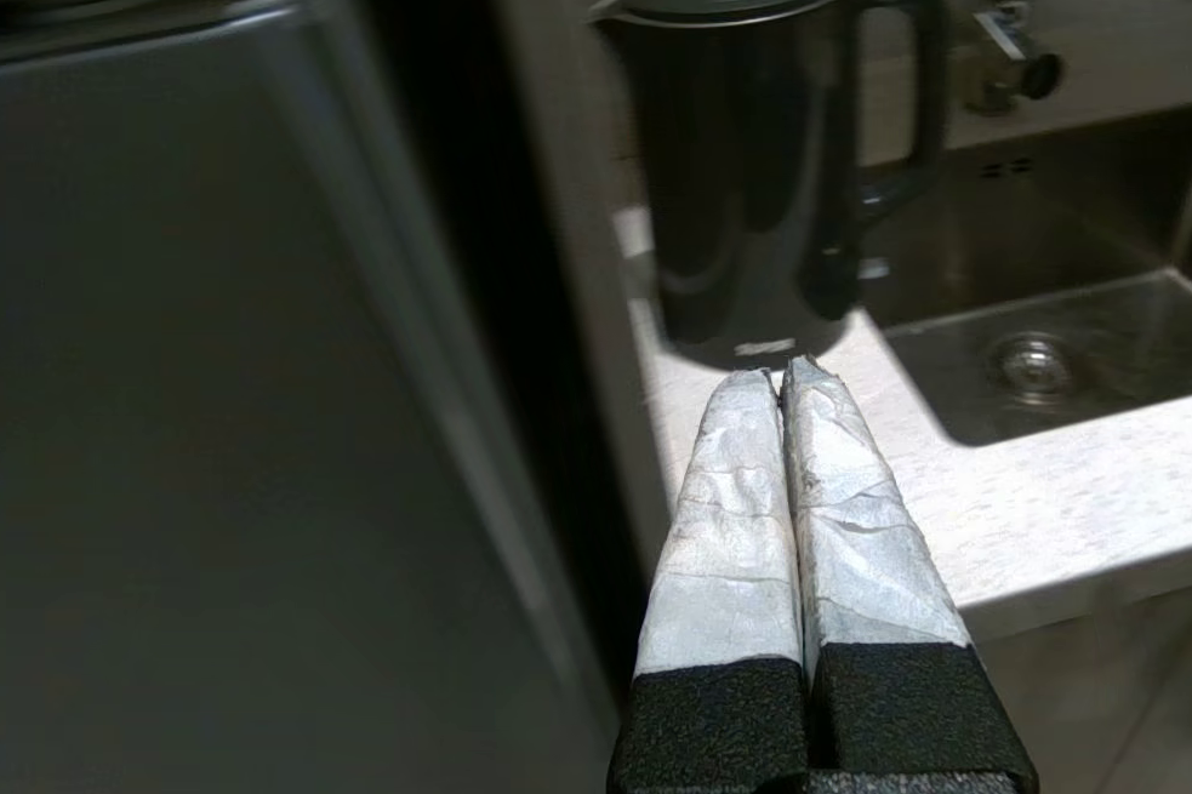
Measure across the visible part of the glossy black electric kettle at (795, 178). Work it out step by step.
Physical size ≈ 18.4 cm
Edges: (645, 178), (930, 178)
Size in pixels = 930 - 645 = 285 px
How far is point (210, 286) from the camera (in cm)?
12.7
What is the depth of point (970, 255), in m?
0.84
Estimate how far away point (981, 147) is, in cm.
77.2
